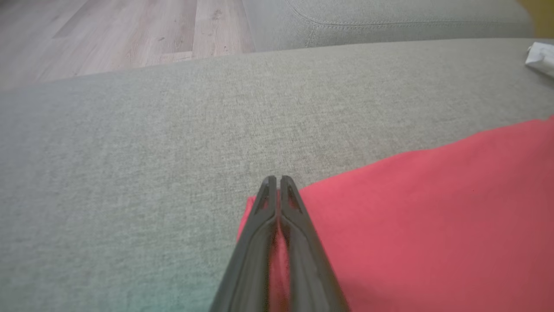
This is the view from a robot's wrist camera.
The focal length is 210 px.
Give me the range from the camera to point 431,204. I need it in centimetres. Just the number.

9.8

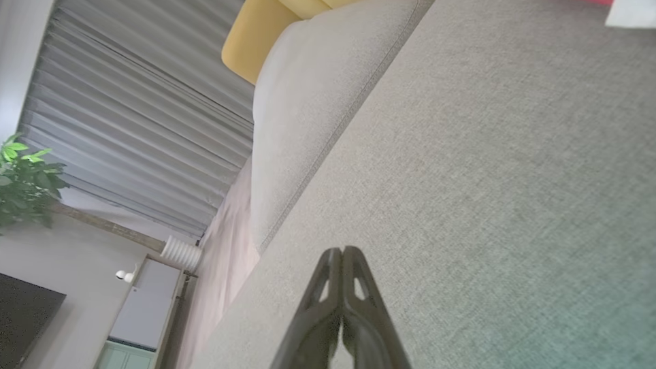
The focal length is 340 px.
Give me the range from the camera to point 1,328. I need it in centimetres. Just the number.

199.1

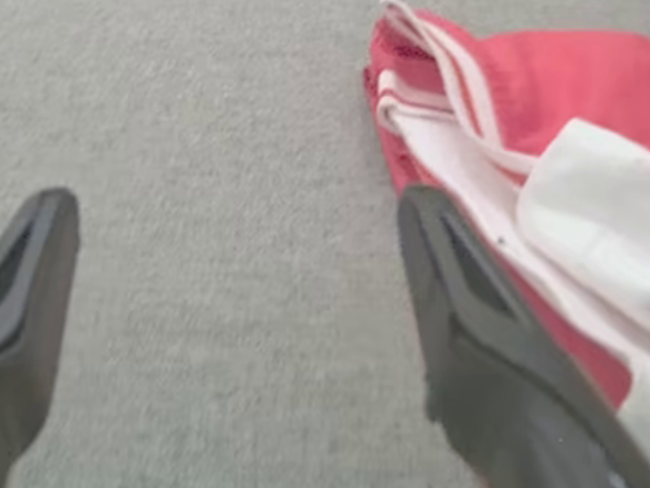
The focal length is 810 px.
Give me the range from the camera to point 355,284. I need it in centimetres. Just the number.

20.1

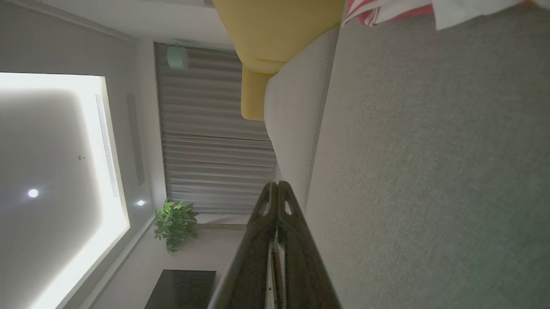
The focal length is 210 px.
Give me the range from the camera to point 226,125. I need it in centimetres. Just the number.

363.9

